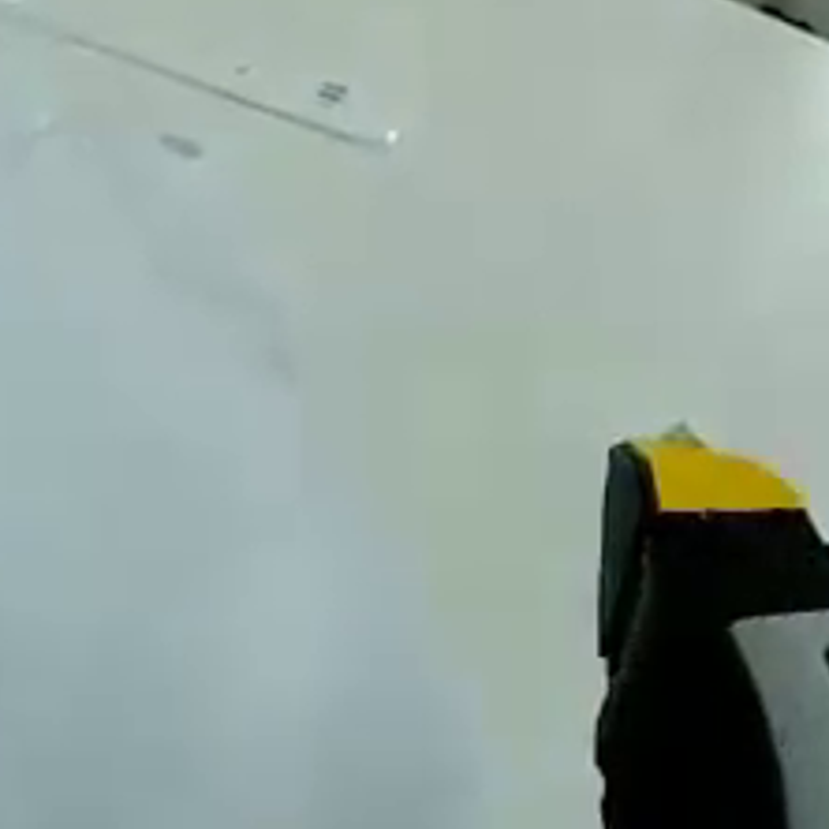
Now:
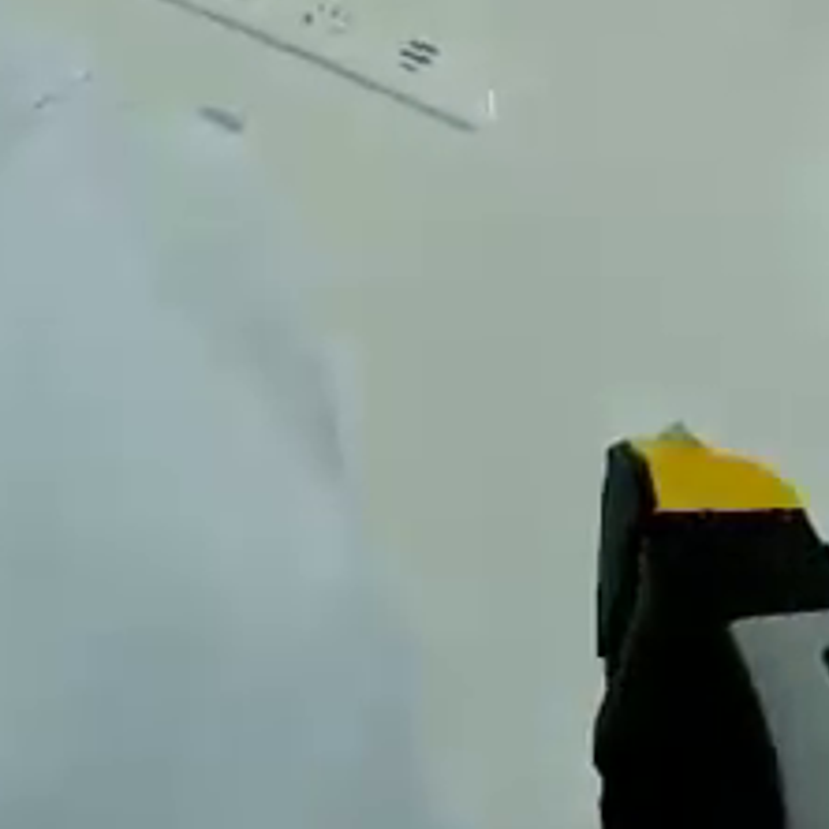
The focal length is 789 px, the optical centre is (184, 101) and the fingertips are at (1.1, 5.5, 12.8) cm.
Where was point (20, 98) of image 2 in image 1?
[10, 138]
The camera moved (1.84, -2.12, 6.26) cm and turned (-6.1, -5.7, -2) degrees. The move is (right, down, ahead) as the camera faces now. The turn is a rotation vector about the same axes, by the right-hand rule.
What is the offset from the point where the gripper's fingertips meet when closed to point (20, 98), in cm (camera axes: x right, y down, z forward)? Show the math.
In image 1: (10, 138)
Lens distortion: small
Corrected for the turn = (10, 138) rotated by (6.1, 5.7, 2) degrees = (91, 49)
Shift in x = 91 - 20 = 71 px
Pixels from centre = 91 - 184 = -93 px
Depth = (focal length × move right - pixels from centre × move ahead) / shift = (789 × 1.84 - (-93) × 6.26) / 71 = (1451.76 - (-582.18)) / 71 = 2033.94 / 71 = 28.6 cm
Right of the camera = (x - centre x) × depth / focal length = (20 - 184) × 28.6 / 789 = -5.9 cm
Down from the camera = (y - centre y) × depth / focal length = (98 - 101) × 28.6 / 789 = -0.1 cm
From the fingertips = (right, down, depth) - fingertips = (-5.9, -0.1, 28.6) - (1.1, 5.5, 12.8) = (-7.0, -5.6, 15.8) cm
If I closed now, would that point be between the fingertips? no
